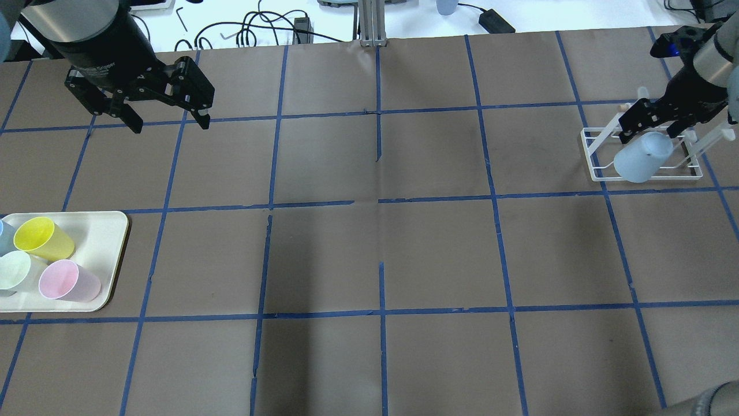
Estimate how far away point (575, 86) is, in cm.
98.5
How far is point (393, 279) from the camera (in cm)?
80.8
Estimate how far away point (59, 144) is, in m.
1.00
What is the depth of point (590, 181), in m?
0.87
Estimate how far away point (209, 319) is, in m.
0.80
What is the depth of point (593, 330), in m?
0.75
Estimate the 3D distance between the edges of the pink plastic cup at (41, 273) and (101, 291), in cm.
10.6
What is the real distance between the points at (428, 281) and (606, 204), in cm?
41.7
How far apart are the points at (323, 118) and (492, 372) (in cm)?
66.9
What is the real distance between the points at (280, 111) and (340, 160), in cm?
20.9
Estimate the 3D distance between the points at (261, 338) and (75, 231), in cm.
50.2
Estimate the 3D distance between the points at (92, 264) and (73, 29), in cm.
66.2
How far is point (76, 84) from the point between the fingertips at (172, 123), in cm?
11.1
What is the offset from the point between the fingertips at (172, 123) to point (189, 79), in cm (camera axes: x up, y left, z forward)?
3.0, -6.3, -9.0
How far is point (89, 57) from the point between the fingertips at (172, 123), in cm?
15.9
